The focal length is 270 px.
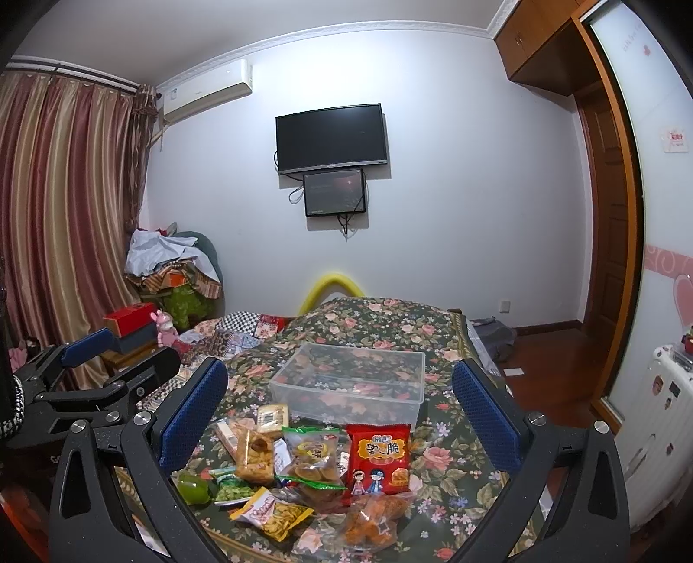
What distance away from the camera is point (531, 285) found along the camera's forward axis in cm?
161.2

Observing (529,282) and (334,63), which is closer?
(334,63)

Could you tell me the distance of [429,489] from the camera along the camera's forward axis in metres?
0.257

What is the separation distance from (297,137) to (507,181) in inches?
56.83

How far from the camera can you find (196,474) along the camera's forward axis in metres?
0.281

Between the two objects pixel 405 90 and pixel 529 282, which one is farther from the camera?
pixel 529 282

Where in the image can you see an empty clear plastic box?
(353, 383)

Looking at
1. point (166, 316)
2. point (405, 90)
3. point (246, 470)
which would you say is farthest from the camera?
point (405, 90)

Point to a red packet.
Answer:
[379,457]

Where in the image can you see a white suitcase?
(667, 416)

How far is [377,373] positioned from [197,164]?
201.6 centimetres

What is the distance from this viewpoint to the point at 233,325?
122.9 centimetres

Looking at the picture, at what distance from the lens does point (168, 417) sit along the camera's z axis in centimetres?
6.5

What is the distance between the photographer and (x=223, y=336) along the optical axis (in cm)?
118.7

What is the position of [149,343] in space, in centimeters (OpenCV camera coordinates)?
(-92.4, 27.3, 104.9)

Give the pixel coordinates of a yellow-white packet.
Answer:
(273, 516)

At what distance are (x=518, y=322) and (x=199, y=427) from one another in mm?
2175

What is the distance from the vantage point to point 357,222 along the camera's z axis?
1682 mm

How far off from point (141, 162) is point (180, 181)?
44.9cm

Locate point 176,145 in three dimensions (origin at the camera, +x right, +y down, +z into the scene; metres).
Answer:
(-1.338, -1.170, 1.686)

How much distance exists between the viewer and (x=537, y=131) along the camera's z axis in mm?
1301
